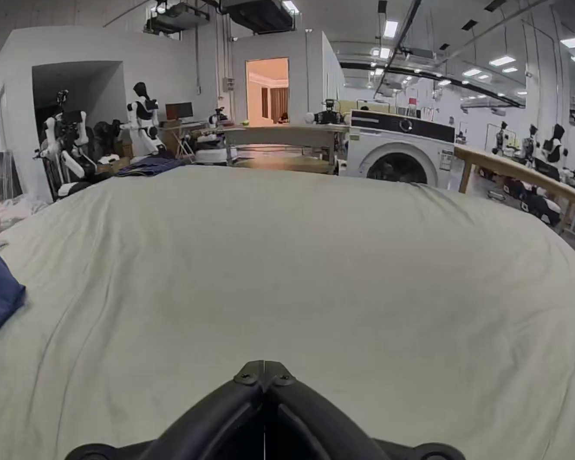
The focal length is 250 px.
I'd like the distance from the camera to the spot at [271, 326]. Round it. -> Looks like 10 inches.
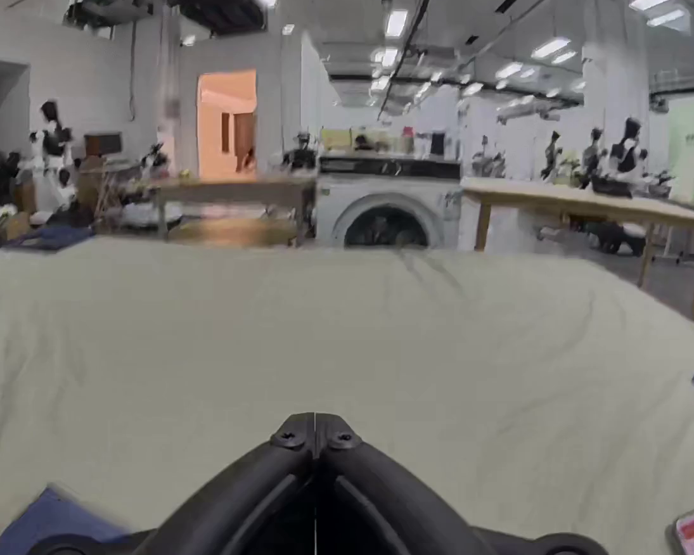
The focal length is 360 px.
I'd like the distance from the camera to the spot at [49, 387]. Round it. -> Looks like 13 inches.
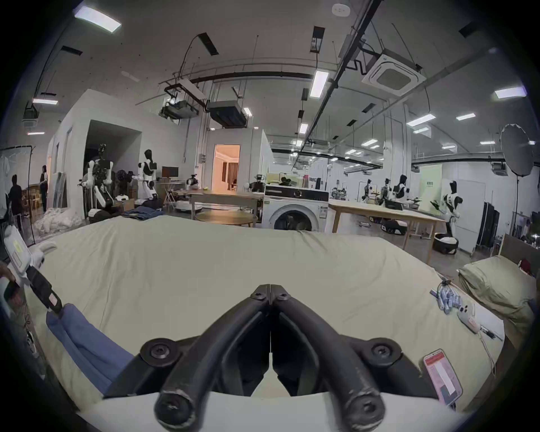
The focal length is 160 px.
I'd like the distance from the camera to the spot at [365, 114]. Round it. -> Looks like 246 inches.
